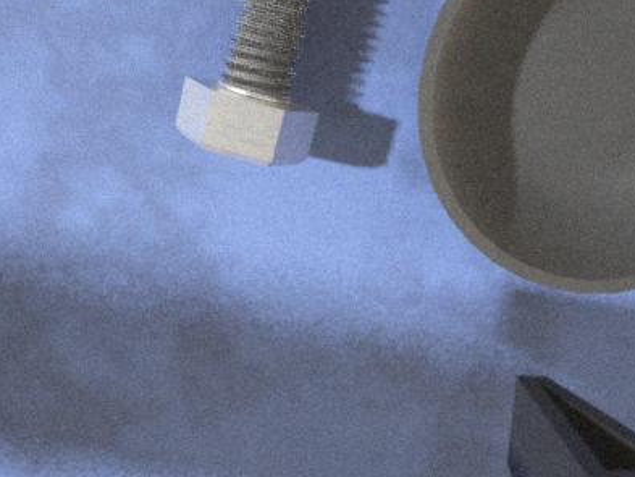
> Tell me the distance from the viewpoint to the bowl at (621,84). In mm, please.
173
> What's the depth of pixel (504,209) in this frame in mm?
172
> Where along the depth axis is the bolt at (259,65), counting from the camera in mm?
157
